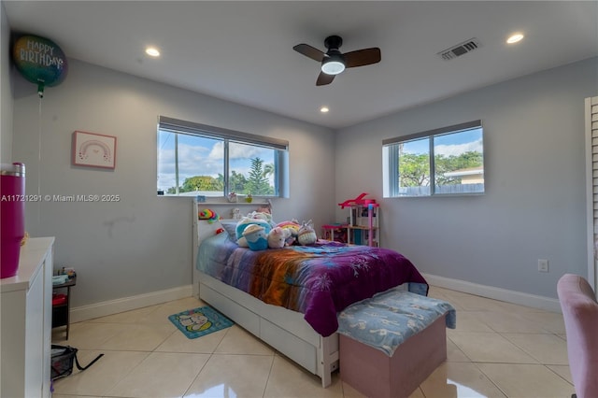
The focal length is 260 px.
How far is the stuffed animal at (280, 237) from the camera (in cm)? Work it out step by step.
Edge pixels: (267, 237), (290, 237)
True size ≈ 21.7 cm
Apparent size = 290 - 267 = 23 px
Depth = focal length × true size / apparent size = 260 × 21.7 / 23 = 245.3 cm
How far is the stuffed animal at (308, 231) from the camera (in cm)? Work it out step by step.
Edge pixels: (309, 219), (309, 245)
True size ≈ 27.0 cm
Apparent size = 245 - 219 = 26 px
Depth = focal length × true size / apparent size = 260 × 27.0 / 26 = 270.0 cm
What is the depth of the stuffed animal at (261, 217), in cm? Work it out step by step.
Edge pixels: (248, 213), (274, 223)
True size ≈ 33.3 cm
Apparent size = √((274 - 248)² + (223 - 213)²) = 28 px
Depth = focal length × true size / apparent size = 260 × 33.3 / 28 = 309.2 cm
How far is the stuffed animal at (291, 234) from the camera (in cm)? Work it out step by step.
Edge pixels: (288, 220), (288, 245)
True size ≈ 27.1 cm
Apparent size = 245 - 220 = 25 px
Depth = focal length × true size / apparent size = 260 × 27.1 / 25 = 281.8 cm
